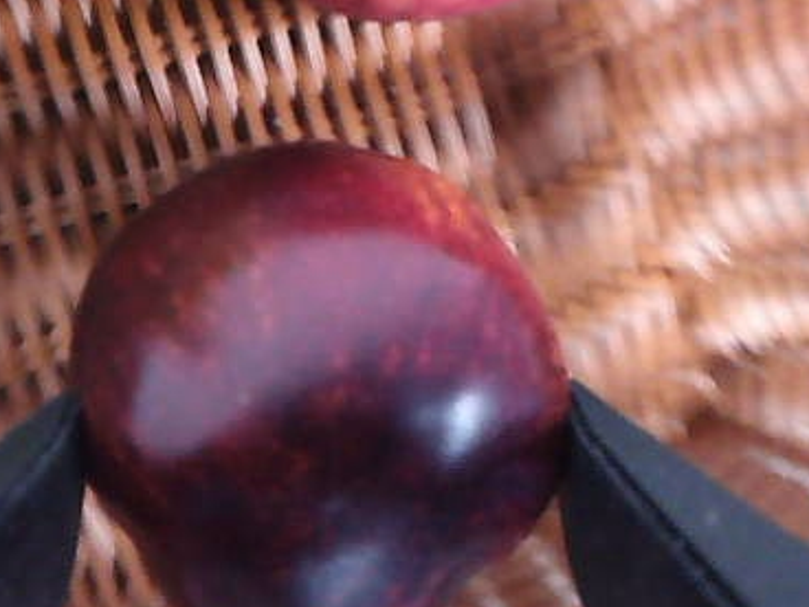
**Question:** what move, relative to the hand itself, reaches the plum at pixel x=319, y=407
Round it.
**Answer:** left 0.00 m, then up 0.01 m, then back 0.02 m

